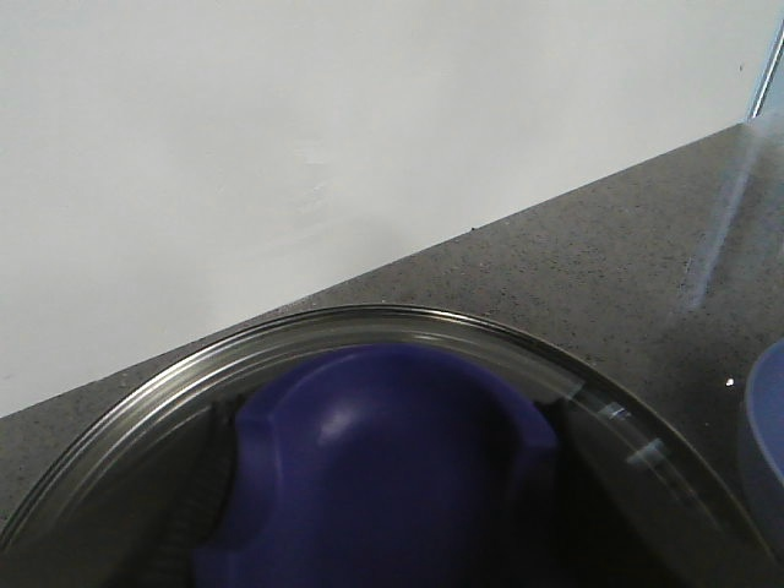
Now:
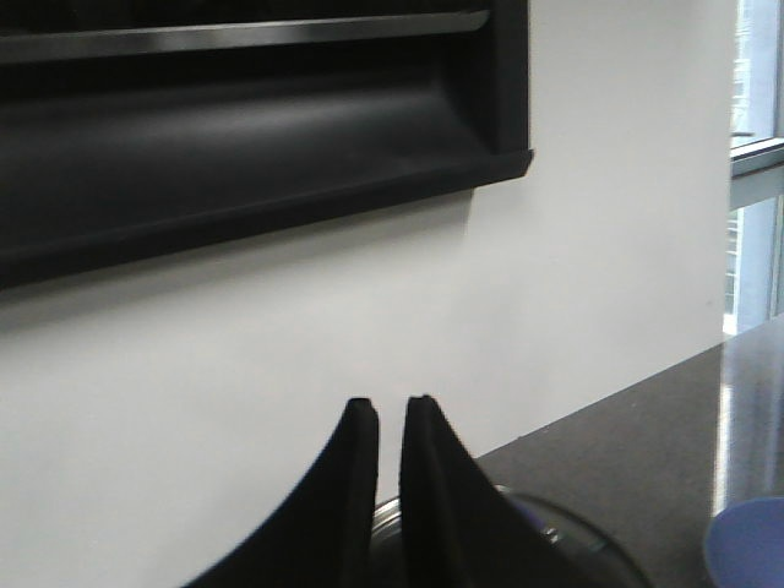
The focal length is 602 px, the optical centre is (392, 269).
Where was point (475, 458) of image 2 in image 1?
[411, 256]
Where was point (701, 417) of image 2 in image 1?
[709, 212]
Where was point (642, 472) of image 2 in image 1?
[630, 279]
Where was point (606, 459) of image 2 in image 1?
[584, 262]
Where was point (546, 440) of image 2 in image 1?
[508, 234]
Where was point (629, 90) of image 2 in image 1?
out of view
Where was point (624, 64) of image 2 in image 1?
out of view
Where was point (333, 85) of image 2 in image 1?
out of view
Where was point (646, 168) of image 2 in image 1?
out of view
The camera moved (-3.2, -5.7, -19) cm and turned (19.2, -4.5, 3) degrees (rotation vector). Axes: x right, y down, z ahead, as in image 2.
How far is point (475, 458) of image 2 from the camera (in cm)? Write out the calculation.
In image 1: (411, 256)
Lens distortion: small
Without the rotation = (411, 256) rotated by (-19.2, 4.5, -3) degrees = (466, 462)
Parallax in x = 466 - 475 = -9 px, too small to triangulate
Estimated depth ~ 63.1 cm
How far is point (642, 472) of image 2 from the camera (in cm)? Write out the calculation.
In image 1: (630, 279)
Lens distortion: small
Without the rotation = (630, 279) rotated by (-19.2, 4.5, -3) degrees = (710, 479)
Parallax in x = 710 - 642 = 68 px
Pixels from centre = 710 - 392 = 318 px
Depth = (focal length * move right - pixels from centre * move ahead) / parallax = (602 * (-3.2) - 318 * (-19)) / 68 = (-1926.4 - (-6042)) / 68 = 4115.6 / 68 = 60.5 cm
